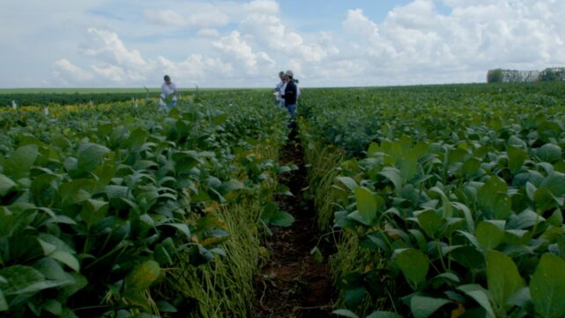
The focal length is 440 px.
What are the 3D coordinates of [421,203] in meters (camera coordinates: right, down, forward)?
(0.57, 0.18, 1.77)

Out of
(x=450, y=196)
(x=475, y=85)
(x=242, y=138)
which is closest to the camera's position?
(x=450, y=196)

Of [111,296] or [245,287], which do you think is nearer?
[111,296]

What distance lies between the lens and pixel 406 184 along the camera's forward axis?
189cm

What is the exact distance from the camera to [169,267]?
96.4 inches

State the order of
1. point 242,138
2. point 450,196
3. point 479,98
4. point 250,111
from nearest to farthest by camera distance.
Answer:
point 450,196 < point 242,138 < point 250,111 < point 479,98

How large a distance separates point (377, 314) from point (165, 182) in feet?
4.76

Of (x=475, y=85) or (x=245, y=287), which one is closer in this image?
(x=245, y=287)

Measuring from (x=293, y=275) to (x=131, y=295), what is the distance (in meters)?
2.73

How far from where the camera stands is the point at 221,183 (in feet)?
9.67

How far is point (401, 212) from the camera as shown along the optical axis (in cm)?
172

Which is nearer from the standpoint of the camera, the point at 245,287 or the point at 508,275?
the point at 508,275

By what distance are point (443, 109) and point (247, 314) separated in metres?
4.72

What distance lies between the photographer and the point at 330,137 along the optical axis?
6892mm

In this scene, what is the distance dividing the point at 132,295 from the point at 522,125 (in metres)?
3.76

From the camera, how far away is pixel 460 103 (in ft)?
32.0

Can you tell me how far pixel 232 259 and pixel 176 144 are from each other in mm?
990

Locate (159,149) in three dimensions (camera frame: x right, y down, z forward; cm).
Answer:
(-68, -5, 251)

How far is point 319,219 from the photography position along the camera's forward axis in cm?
536

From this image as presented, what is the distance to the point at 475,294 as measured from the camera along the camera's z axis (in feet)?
2.95

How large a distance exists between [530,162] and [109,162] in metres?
2.23

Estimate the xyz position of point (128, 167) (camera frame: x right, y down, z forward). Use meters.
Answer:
(-0.70, 0.04, 2.06)

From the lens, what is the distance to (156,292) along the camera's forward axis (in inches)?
93.9
